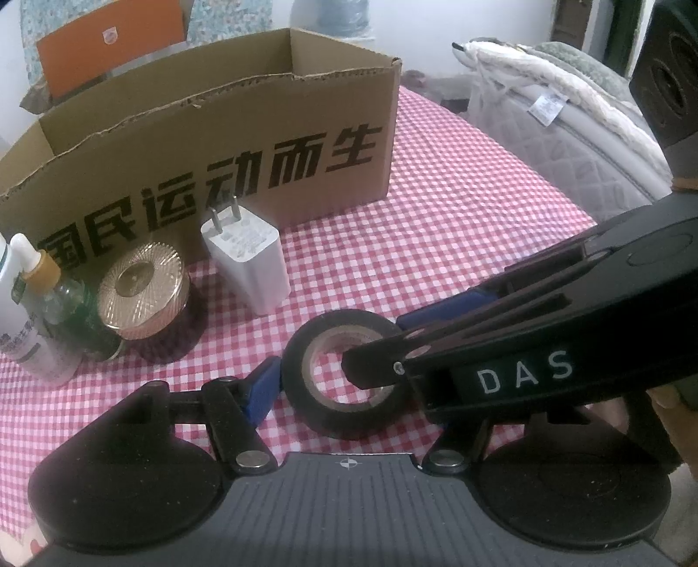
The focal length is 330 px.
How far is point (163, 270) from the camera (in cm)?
14.7
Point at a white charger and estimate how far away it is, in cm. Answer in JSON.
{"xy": [247, 256], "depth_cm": 14.8}
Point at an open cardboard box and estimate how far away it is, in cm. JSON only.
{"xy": [196, 143], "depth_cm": 14.5}
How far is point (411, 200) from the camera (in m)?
0.245
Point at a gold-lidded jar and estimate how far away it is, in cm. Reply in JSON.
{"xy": [143, 291], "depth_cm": 13.9}
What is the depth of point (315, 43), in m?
0.234
